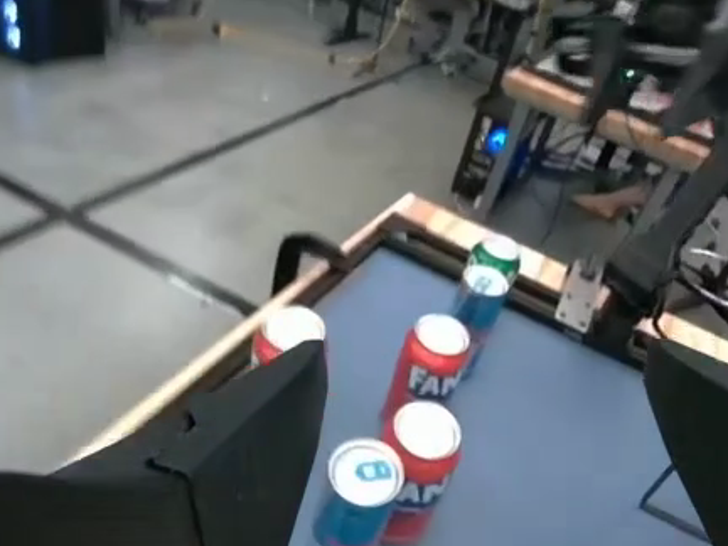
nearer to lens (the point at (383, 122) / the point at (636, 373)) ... The point at (636, 373).
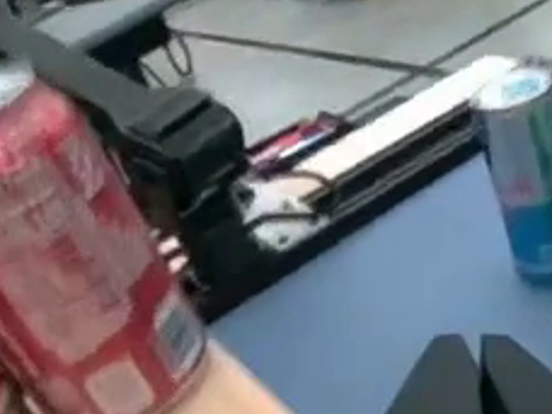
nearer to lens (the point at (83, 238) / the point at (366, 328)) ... The point at (83, 238).
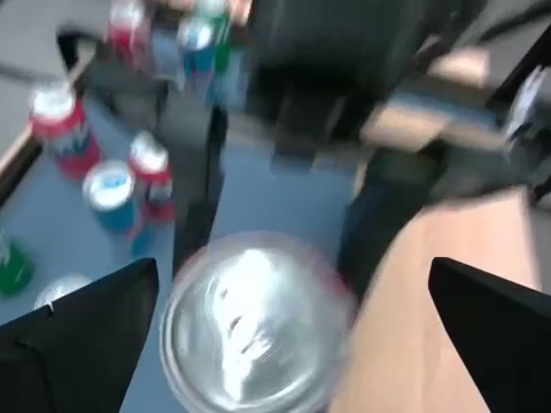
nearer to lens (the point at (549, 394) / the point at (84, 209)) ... The point at (549, 394).
